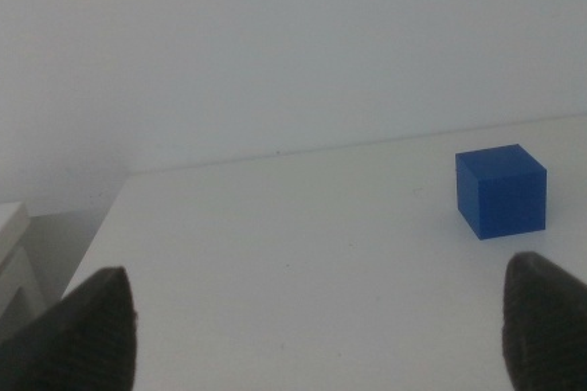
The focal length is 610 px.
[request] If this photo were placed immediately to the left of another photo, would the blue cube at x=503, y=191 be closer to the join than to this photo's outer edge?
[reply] yes
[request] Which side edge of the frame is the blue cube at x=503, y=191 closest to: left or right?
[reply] right
